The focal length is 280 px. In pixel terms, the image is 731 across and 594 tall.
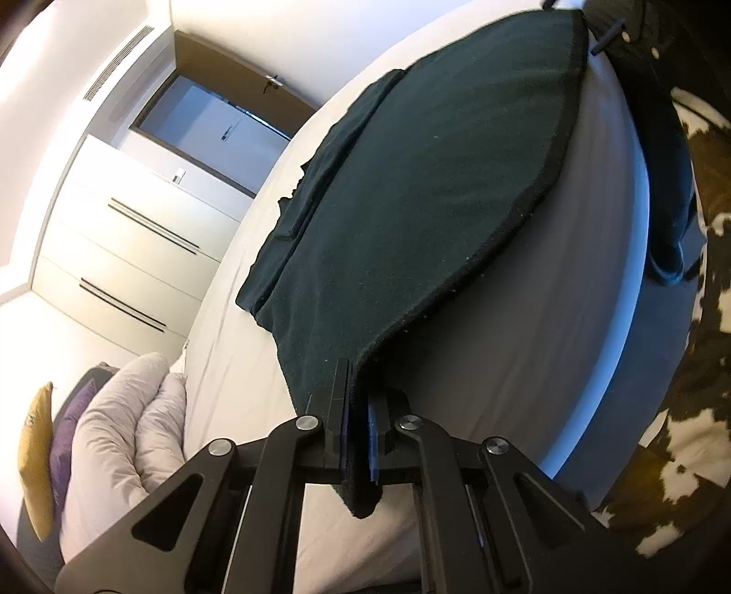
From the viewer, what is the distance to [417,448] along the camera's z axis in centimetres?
7.1

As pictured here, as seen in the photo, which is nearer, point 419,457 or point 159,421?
point 419,457

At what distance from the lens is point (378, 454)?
0.071m

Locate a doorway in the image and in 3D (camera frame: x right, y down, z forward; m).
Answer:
[210, 133], at (-1.774, -1.964, 2.633)

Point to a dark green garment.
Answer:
(411,206)

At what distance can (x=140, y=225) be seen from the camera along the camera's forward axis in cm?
183.5

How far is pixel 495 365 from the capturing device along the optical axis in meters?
0.120

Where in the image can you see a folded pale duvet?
(124,421)

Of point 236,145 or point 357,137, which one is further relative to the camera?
point 236,145

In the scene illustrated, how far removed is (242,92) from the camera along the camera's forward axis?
2.018m

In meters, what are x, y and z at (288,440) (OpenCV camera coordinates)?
(-0.020, 0.040, 0.071)

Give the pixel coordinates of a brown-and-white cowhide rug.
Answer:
(685, 434)

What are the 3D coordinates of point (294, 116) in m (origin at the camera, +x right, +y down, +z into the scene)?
(-0.612, -1.724, 2.254)

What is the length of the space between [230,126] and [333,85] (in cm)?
171.9

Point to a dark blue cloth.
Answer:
(667, 183)

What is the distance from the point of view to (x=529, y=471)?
0.180 ft

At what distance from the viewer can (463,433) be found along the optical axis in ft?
0.379

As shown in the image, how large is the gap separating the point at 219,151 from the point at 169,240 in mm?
1443

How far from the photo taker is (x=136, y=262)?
189.1 cm

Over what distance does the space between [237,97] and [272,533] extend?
3.132m

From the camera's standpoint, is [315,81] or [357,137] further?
[315,81]

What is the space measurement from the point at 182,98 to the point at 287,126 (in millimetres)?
1534

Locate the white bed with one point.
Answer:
[548, 343]
